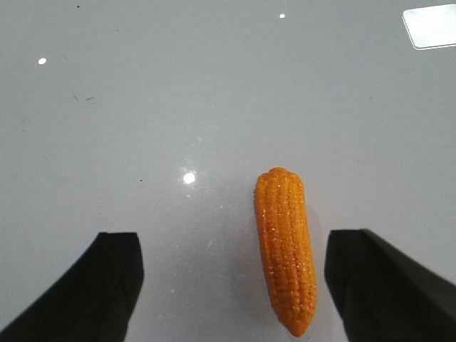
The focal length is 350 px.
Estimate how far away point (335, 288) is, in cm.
10.4
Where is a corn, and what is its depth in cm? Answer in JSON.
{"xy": [286, 249], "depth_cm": 28.2}
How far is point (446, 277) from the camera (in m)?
0.29
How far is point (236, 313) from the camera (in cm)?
30.5
